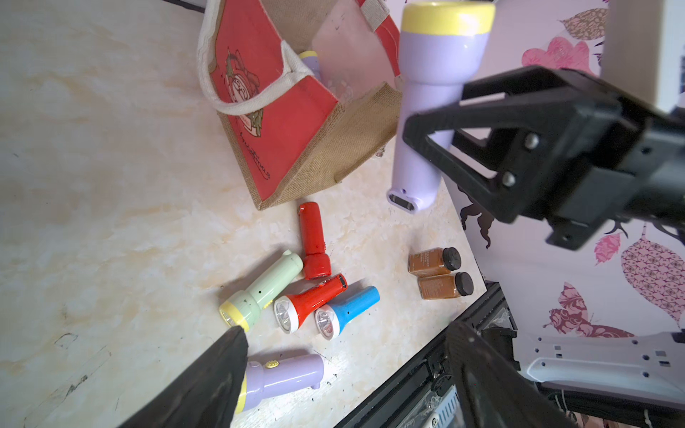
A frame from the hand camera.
What's the left-right separation from the fingertips to the lilac flashlight seen at (434, 74)? A rough figure will do. Say it as you would aloud.
Right: forty-eight millimetres.
Find the gripper-frame vertical offset from the pointing axis to the lilac flashlight seen at (434, 74). A rough figure will do. Say it as you would aloud.
Up: eighty-nine millimetres.
What's the approach distance from the fingertips to the lilac flashlight seen at (434, 74)? A rough figure will do. Say it as you would aloud.
Eighty-four millimetres.
